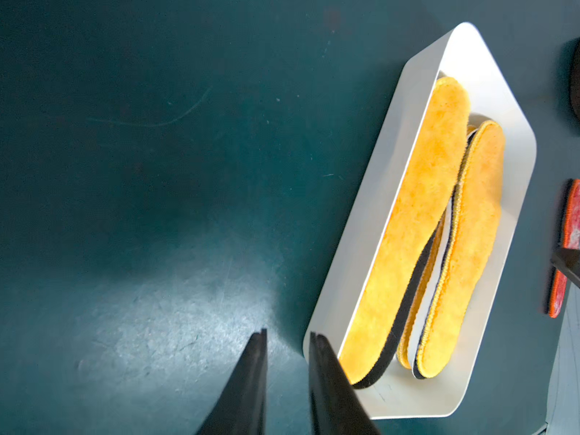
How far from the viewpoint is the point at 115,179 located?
0.115 m

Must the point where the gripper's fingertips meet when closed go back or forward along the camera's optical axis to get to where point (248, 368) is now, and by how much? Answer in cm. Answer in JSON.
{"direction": "back", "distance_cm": 2.2}

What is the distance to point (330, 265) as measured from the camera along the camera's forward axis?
0.186m

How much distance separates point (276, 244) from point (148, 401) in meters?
0.108

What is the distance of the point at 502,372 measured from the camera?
0.380 m

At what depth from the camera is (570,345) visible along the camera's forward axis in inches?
19.66

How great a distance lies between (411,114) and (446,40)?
0.154 feet

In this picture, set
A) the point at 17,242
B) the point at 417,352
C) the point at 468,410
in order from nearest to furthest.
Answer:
the point at 17,242 → the point at 417,352 → the point at 468,410

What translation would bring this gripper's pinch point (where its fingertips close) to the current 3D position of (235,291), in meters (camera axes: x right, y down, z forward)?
(-0.035, -0.005, 0.056)

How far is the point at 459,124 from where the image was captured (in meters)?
0.180

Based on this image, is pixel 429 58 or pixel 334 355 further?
pixel 429 58

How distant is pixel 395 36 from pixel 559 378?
2.402ft

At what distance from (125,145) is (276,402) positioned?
183mm

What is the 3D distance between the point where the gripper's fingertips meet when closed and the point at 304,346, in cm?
9.4

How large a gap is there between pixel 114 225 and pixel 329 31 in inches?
6.57

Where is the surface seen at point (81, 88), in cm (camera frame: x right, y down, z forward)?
(-9.1, -5.2, 10.5)

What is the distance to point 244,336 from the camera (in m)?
0.160

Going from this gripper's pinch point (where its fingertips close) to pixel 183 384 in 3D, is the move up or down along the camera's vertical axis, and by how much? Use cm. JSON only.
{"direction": "down", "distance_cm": 4.3}

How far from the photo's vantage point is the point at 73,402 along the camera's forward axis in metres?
0.120

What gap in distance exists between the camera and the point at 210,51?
0.127 metres

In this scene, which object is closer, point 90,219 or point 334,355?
point 334,355

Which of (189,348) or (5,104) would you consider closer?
(5,104)

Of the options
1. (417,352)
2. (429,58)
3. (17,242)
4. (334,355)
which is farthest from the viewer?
(417,352)

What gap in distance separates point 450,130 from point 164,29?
0.626 ft

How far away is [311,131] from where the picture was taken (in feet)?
0.532

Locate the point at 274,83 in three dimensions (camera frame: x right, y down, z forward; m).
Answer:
(-0.009, -0.076, 0.146)

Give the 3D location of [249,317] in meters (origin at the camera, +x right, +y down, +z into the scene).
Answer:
(-0.026, 0.061, 0.159)
